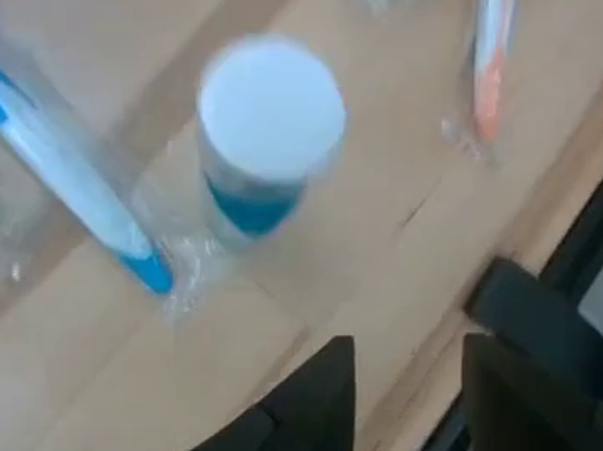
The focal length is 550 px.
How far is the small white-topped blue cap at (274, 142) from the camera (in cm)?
7.9
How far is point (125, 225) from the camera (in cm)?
15.2
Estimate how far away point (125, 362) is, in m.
0.159
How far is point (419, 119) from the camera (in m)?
0.187
